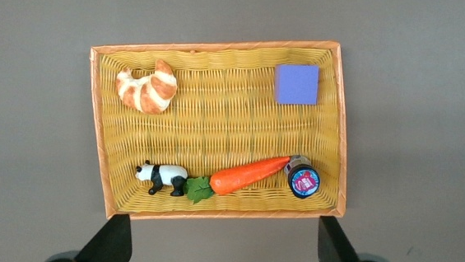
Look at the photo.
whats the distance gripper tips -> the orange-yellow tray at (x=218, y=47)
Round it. 37 cm
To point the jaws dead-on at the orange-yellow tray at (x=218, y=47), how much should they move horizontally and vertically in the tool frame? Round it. left by 3 cm, up by 14 cm
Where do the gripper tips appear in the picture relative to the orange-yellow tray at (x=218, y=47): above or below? below
